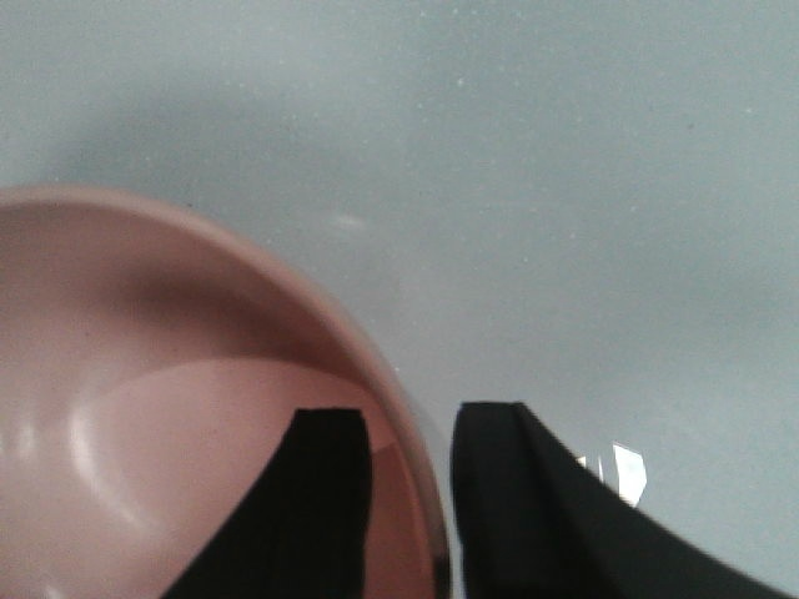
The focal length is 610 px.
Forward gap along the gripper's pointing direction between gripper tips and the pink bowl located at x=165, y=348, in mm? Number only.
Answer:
35
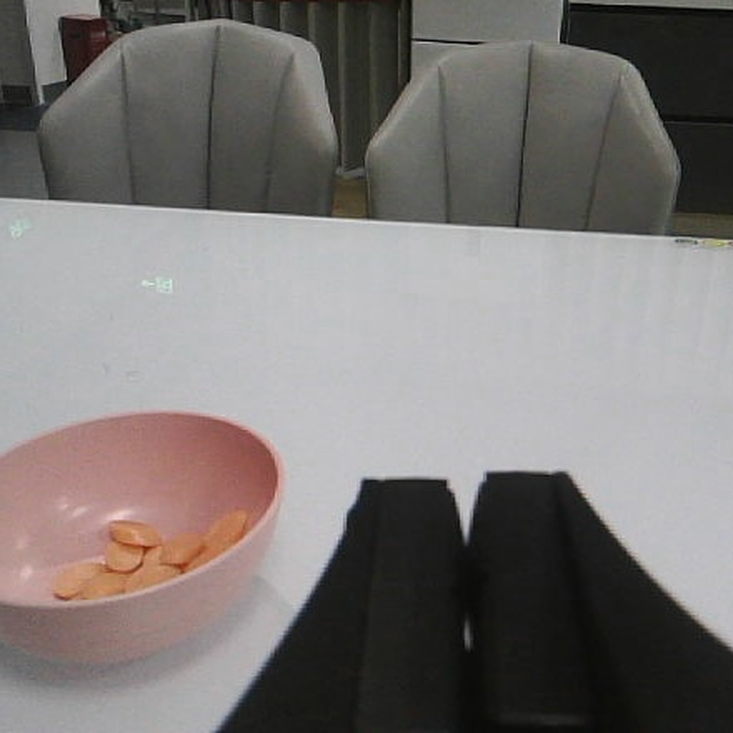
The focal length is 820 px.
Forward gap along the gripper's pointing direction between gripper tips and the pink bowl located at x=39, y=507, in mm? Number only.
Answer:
204
